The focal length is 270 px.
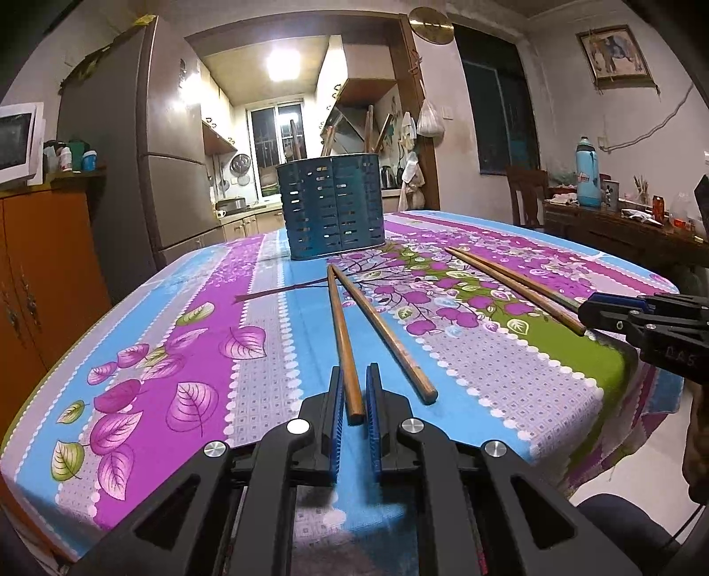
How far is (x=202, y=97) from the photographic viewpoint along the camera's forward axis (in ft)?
5.067

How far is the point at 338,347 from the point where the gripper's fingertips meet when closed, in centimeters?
3.3

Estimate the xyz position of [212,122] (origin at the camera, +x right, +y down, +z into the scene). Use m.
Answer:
(-1.246, -1.585, 1.805)

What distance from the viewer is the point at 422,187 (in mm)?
1584

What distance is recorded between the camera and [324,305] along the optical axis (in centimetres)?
22.8

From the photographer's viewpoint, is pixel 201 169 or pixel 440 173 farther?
pixel 440 173

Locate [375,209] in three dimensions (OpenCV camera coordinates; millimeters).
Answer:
(32, -133, 379)

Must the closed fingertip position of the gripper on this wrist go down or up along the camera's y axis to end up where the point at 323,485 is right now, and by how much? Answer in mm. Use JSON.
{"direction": "down", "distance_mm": 19}

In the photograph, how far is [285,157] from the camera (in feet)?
10.750

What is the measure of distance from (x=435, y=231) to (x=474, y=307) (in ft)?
1.025

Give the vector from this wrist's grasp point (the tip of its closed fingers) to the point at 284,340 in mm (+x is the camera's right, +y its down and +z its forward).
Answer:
(-47, -8, 50)

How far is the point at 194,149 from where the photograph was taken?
0.979m

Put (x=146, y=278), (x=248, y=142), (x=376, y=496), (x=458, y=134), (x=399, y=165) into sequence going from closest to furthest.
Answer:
1. (x=376, y=496)
2. (x=146, y=278)
3. (x=458, y=134)
4. (x=399, y=165)
5. (x=248, y=142)

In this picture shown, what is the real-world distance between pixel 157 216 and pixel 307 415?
0.950 meters

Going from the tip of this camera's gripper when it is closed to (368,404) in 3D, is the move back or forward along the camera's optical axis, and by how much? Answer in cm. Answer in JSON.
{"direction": "back", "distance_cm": 2.9}

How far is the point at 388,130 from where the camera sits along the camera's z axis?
194.2cm

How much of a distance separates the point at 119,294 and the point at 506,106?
2700 mm

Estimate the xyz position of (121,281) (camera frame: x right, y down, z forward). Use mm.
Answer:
(-864, -77, 746)

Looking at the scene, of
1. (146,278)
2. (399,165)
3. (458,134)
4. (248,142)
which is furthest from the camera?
(248,142)

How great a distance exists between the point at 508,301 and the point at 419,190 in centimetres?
158.5

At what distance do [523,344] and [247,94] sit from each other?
3728 millimetres

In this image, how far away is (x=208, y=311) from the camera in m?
0.246

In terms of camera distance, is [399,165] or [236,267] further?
[399,165]

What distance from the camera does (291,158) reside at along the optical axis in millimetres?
3309

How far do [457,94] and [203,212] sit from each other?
170.6 centimetres

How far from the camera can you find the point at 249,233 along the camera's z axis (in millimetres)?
2383

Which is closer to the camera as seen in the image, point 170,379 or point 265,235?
point 170,379
